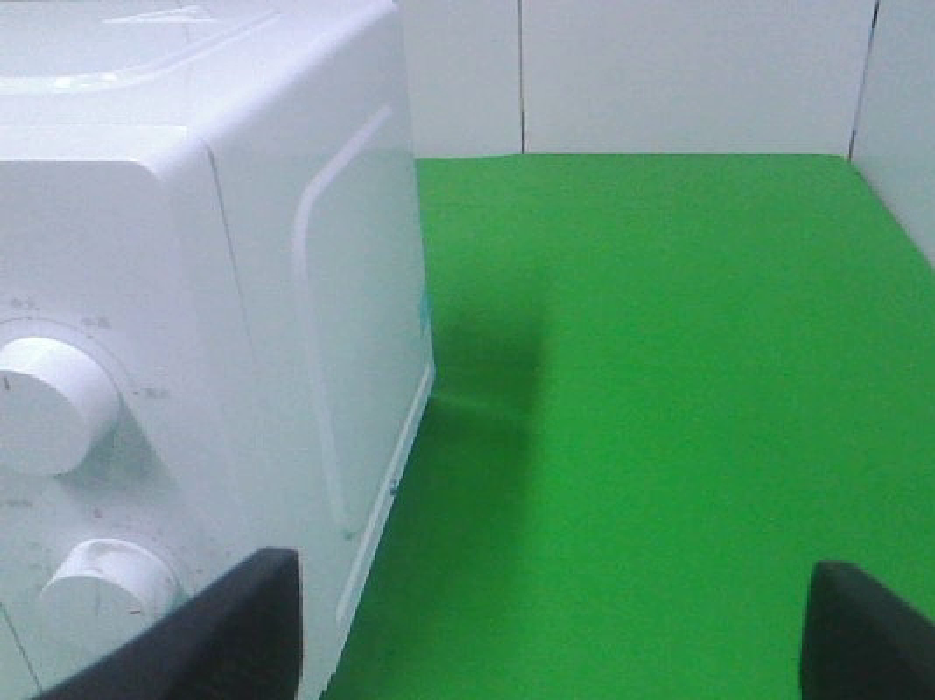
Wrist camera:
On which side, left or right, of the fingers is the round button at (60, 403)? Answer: left
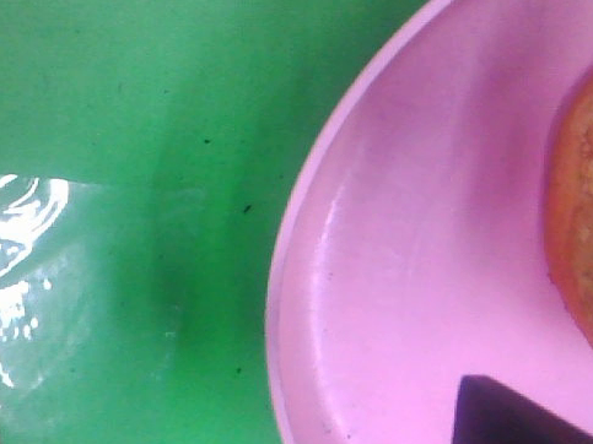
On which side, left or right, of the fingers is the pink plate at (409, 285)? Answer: right
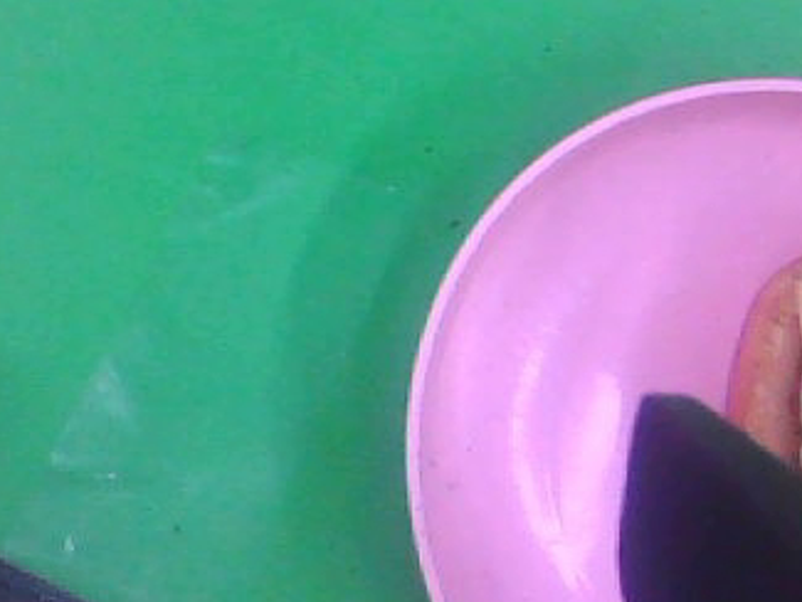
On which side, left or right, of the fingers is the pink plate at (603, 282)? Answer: right
